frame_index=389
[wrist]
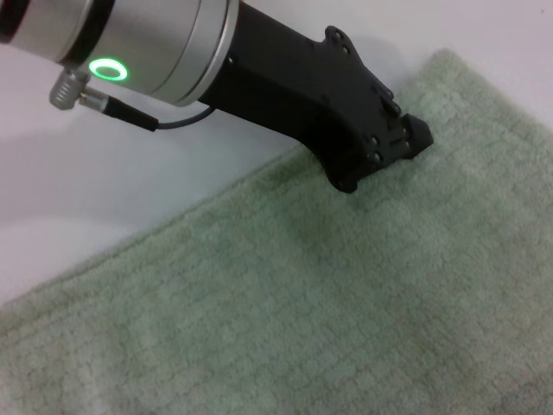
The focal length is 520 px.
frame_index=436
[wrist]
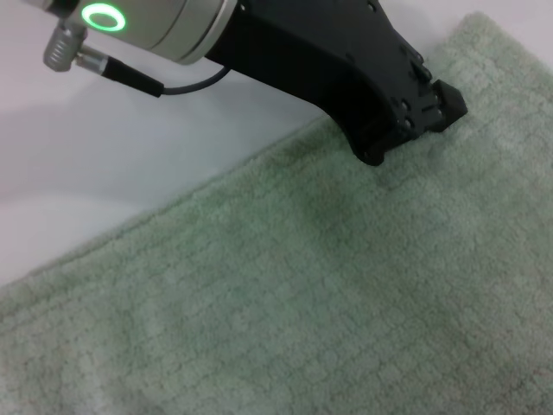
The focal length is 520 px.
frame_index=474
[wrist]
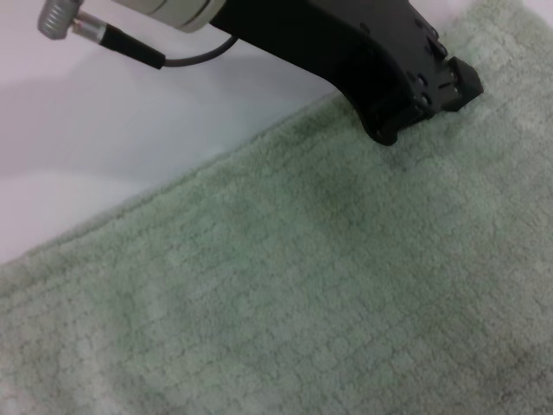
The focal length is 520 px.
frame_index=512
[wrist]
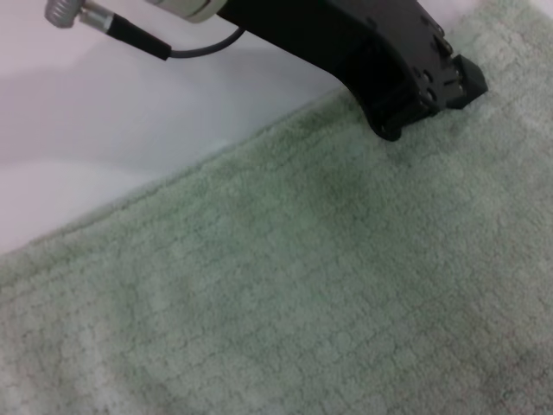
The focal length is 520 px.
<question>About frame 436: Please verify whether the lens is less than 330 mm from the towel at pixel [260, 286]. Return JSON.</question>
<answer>{"result": true}</answer>
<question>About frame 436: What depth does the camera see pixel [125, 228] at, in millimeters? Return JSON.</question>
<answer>{"result_mm": 259}</answer>
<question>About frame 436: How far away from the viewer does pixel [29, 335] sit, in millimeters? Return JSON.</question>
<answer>{"result_mm": 236}</answer>
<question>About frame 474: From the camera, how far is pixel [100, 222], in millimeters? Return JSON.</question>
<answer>{"result_mm": 245}</answer>
